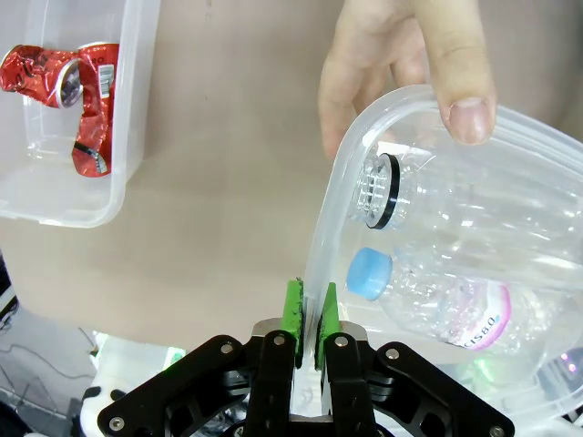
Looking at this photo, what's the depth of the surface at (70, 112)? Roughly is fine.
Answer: approx. 28 cm
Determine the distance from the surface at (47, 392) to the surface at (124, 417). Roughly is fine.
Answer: approx. 300 cm
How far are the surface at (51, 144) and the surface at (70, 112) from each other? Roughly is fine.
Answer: approx. 5 cm
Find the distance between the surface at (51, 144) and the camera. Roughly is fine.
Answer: approx. 30 cm
